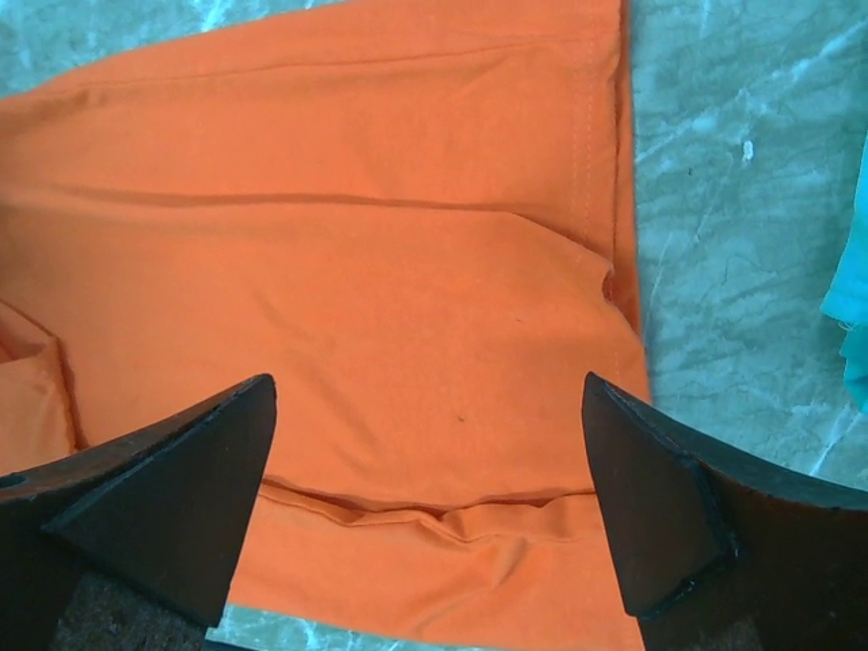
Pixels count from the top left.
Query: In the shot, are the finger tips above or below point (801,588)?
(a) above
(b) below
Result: (a)
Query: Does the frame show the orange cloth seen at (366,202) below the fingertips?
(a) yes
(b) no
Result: (b)
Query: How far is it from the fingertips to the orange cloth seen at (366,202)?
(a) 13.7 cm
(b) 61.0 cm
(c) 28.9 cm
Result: (a)
